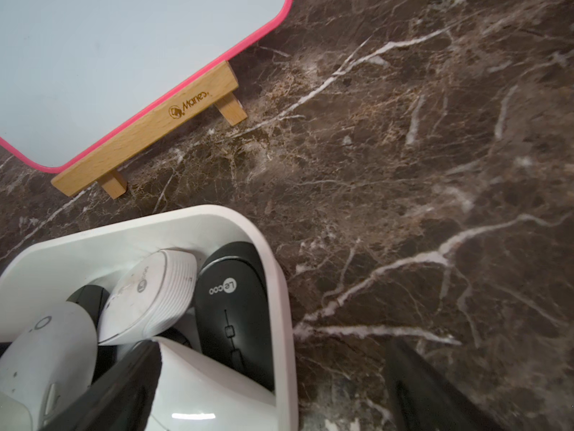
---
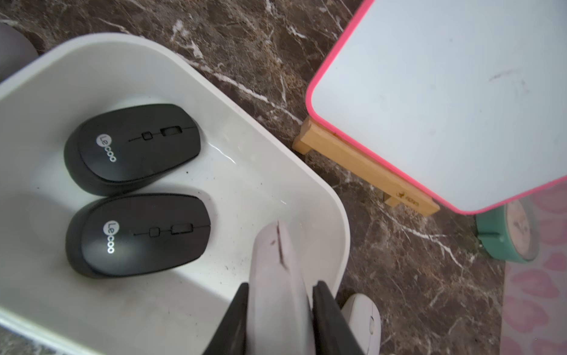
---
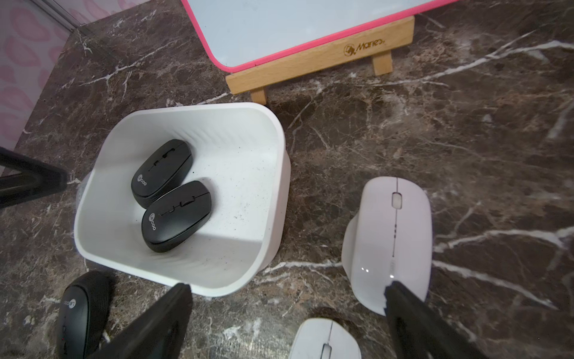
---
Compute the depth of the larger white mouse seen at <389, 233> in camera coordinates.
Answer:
Maybe 6.4 inches.
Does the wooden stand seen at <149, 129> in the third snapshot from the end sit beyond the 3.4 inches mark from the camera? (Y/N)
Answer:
Y
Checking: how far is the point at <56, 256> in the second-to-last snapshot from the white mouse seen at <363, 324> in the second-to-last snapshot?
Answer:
I'd say 11.3 inches.
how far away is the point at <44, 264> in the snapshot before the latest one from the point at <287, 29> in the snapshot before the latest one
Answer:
Straight line: 13.3 inches.
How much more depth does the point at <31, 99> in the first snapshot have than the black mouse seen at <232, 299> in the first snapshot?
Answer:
Roughly 1.2 inches farther from the camera.
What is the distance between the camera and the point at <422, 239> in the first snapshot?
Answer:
The camera is 6.7 inches from the point at <422, 239> in the first snapshot.
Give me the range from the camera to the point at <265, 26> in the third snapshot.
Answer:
It's roughly 8.1 inches from the lens.
